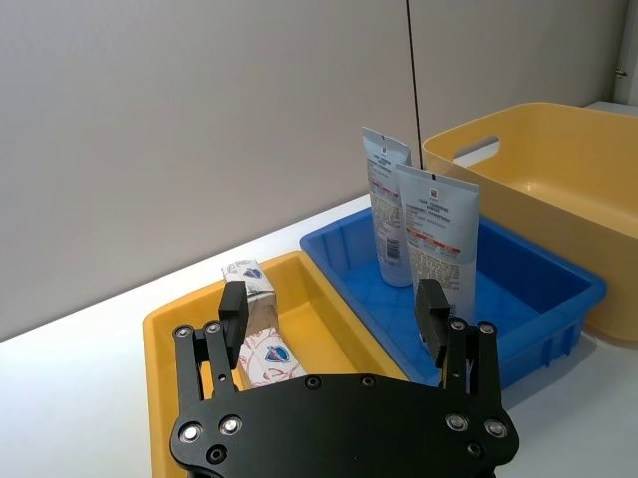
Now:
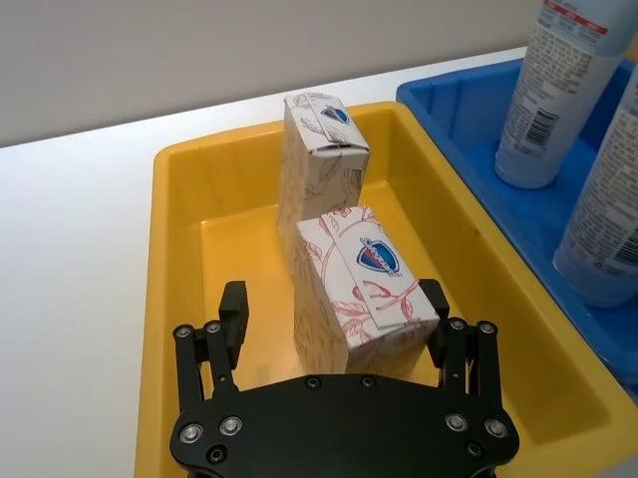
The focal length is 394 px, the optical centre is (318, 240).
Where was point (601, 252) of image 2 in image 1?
hidden
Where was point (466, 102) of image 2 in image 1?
[349, 238]
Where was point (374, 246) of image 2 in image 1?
[275, 349]
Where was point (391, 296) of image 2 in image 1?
[283, 374]
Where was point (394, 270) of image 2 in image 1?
[286, 359]
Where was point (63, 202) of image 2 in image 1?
[71, 369]
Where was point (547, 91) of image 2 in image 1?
[386, 227]
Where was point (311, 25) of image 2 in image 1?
[240, 204]
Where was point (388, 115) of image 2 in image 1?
[295, 260]
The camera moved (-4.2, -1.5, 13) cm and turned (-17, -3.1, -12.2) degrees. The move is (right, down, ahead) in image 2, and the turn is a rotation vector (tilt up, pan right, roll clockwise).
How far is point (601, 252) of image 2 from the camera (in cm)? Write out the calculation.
In image 1: hidden, so can't triangulate
Estimated depth ≈ 20.7 cm
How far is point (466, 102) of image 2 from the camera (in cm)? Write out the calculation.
In image 1: (349, 238)
Lens distortion: small
Corrected for the turn = (349, 238) rotated by (17, 3.1, 12.2) degrees = (385, 127)
Disparity in x = 385 - 466 = -81 px
Pixels from centre = 385 - 318 = 67 px
Depth = (focal length * move right - pixels from centre * move ahead) / disparity = (394 * (-4.2) - 67 * 13) / (-81) = (-1654.8 - 871) / (-81) = -2525.8 / (-81) = 31.2 cm
